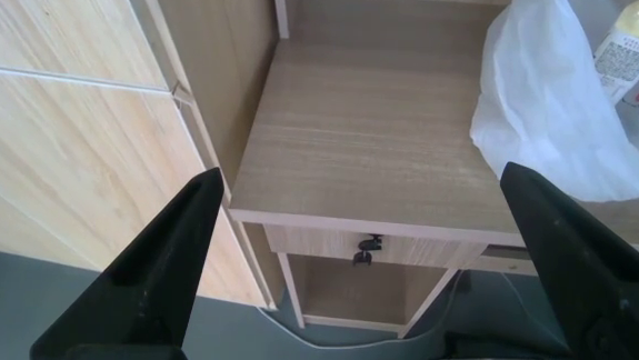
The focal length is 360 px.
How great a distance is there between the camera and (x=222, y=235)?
626mm

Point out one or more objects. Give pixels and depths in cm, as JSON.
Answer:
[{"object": "shopping bag", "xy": [549, 103], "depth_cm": 39.0}]

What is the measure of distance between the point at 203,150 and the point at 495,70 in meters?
0.369

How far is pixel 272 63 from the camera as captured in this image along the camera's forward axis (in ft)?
1.861

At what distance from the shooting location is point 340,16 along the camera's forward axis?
645mm

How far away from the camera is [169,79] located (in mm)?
362

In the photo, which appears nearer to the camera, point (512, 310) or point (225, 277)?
point (225, 277)

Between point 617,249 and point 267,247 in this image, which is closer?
point 617,249

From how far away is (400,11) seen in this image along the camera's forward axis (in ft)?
2.153

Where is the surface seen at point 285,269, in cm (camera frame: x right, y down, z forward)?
(-5.9, 15.9, 64.4)

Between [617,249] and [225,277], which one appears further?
[225,277]

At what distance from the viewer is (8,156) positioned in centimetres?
54.6

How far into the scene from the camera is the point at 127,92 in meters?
0.379

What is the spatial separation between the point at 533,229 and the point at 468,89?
18.72 inches

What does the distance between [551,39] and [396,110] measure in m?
0.193

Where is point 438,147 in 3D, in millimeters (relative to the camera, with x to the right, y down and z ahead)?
(154, -42, 470)

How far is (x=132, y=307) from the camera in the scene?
0.077 meters

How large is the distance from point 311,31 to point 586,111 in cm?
41.7
